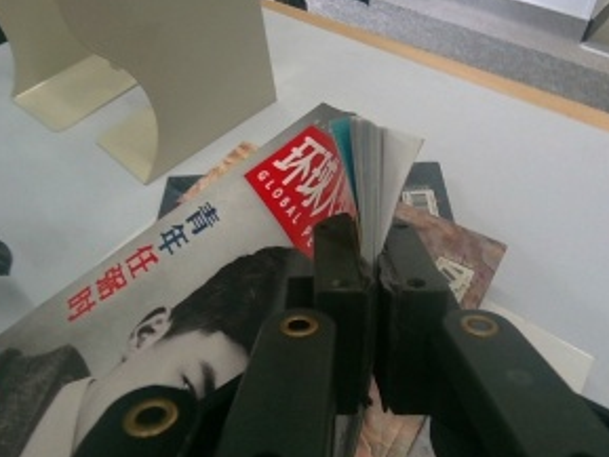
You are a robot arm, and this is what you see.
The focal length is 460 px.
Question: what's the real distance the spot at <536, 304> to the magazine located at <135, 321>
Answer: 22.0 centimetres

Question: Is the gap between the camera and the spot at <68, 220> smaller than 60 centimetres?
Answer: yes

Question: What margin of depth does the spot at <45, 257> have over the spot at <536, 304>?
Answer: 5.8 centimetres

